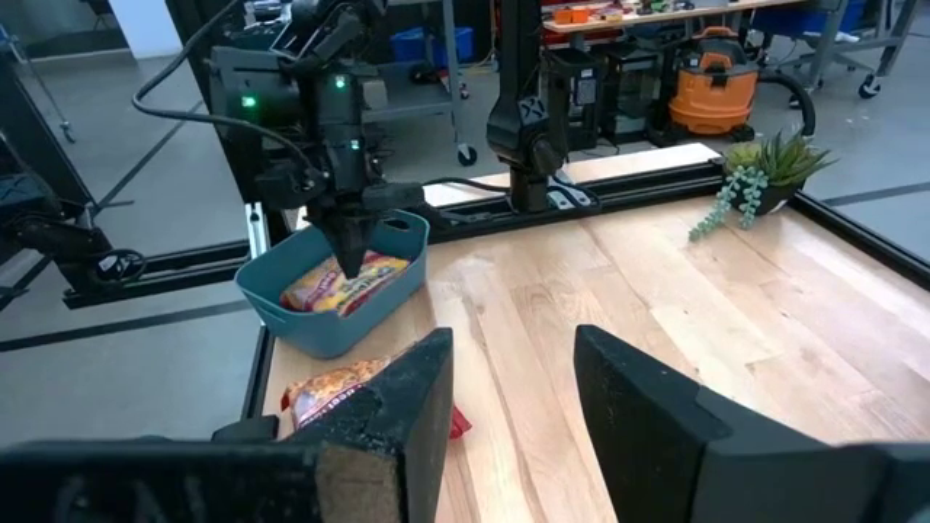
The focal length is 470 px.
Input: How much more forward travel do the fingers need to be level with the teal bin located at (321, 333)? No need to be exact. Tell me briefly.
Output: Roughly 32 cm ahead of the tips.
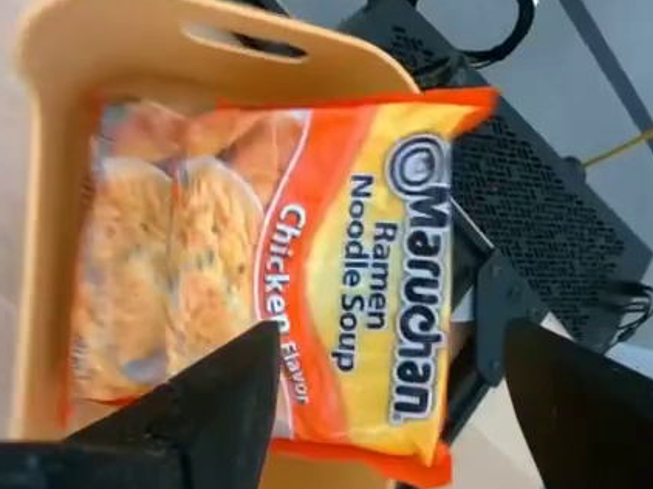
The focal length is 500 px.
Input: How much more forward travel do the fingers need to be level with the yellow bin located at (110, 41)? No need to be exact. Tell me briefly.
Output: Roughly 9 cm ahead of the tips.
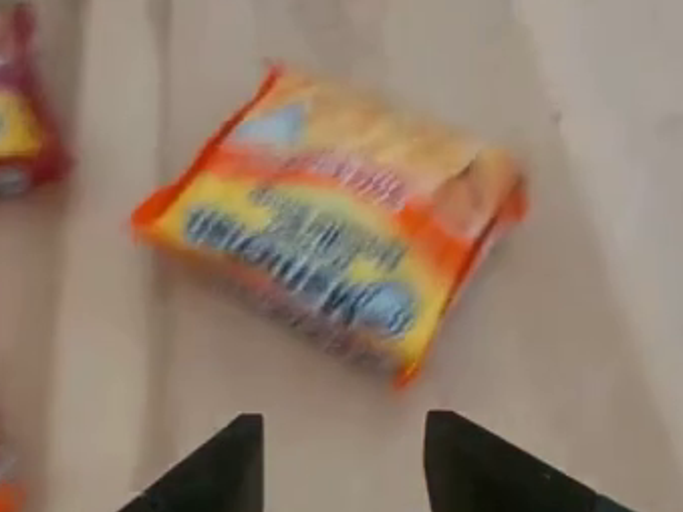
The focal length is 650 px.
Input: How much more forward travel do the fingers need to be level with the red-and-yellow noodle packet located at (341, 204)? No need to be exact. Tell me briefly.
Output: Roughly 16 cm ahead of the tips.
